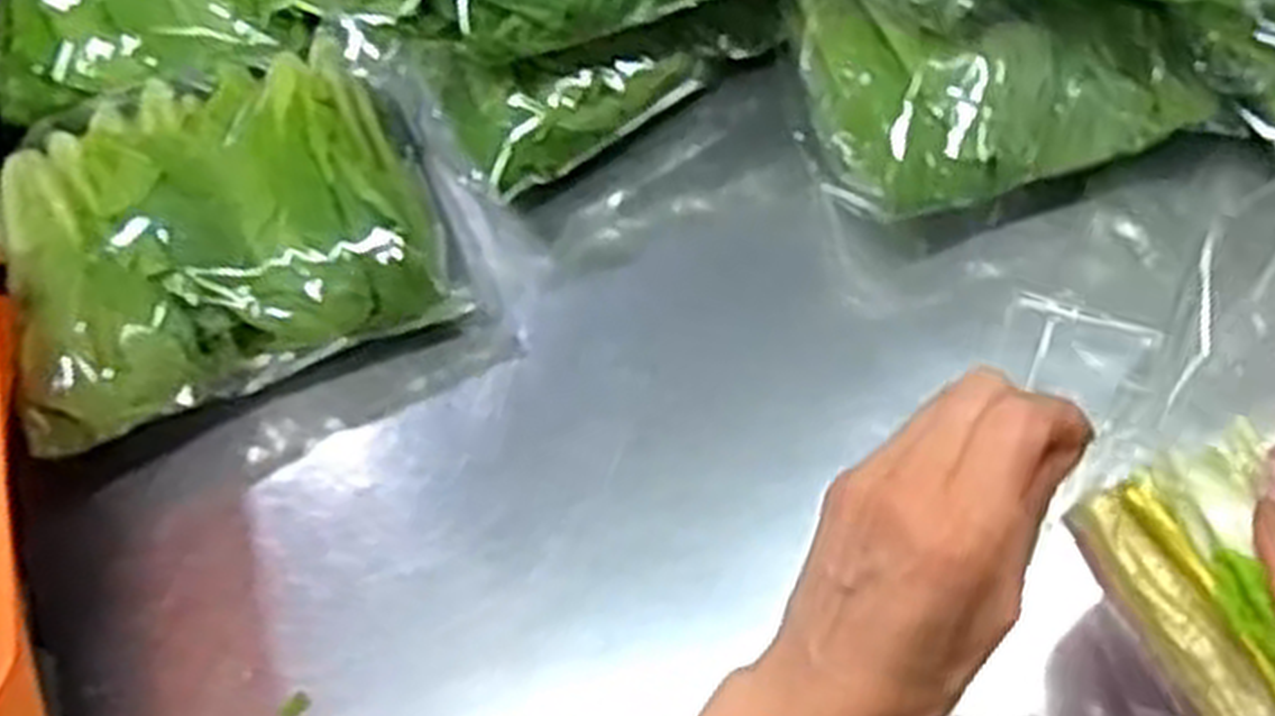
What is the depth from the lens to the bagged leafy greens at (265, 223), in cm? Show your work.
Edges: (16, 341), (437, 193)
Real size across the line of sight ≈ 21.7 cm
Size in the image = √((437 - 16)² + (341 - 193)²) = 446 px
Focal length ≈ 1390 px
Depth = focal length × real size / size in the image = 1390 × 21.7 / 446 = 67.6 cm
